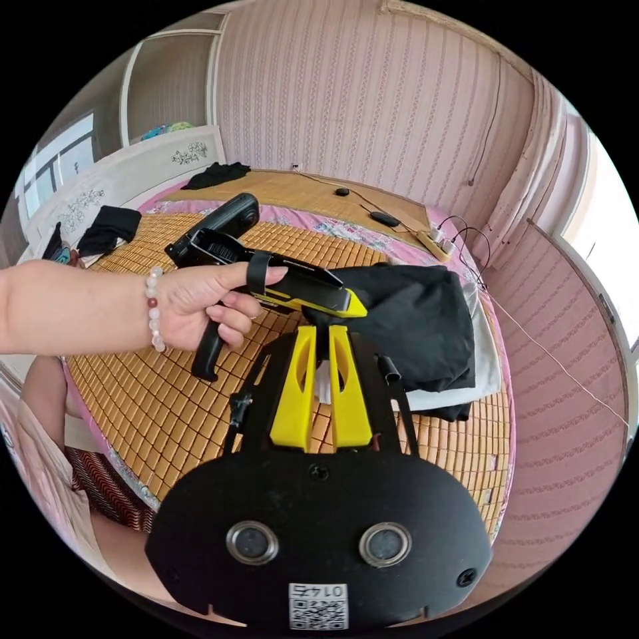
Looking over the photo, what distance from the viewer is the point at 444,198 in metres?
1.000

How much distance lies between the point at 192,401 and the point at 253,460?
0.927ft

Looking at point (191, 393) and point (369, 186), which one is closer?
point (191, 393)

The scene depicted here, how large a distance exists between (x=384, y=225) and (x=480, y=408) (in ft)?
2.346

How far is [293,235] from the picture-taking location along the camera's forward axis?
1.779 ft

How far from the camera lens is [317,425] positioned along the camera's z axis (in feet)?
0.819

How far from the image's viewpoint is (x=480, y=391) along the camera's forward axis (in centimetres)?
22.9

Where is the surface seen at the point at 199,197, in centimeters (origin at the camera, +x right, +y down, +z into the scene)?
(-68.9, -72.9, 76.8)

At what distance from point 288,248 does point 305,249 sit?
4.9cm

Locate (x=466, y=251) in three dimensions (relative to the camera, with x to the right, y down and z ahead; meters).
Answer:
(0.702, -0.365, 0.705)

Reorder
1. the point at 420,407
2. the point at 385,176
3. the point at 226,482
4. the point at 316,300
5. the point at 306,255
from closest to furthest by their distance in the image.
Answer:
the point at 226,482
the point at 316,300
the point at 420,407
the point at 306,255
the point at 385,176

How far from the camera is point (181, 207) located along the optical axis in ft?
2.255

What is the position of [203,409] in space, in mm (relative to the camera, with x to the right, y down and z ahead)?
(-184, 128, 240)

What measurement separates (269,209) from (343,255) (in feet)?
1.381

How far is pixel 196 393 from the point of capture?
9.89 inches

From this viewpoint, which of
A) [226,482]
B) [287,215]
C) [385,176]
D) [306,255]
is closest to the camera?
[226,482]

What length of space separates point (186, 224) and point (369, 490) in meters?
0.894

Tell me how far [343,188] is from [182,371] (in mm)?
1103

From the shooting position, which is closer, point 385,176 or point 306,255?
point 306,255

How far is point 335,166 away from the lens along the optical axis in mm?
1100

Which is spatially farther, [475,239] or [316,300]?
[475,239]

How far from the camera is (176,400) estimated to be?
0.780ft

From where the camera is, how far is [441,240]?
0.595 meters
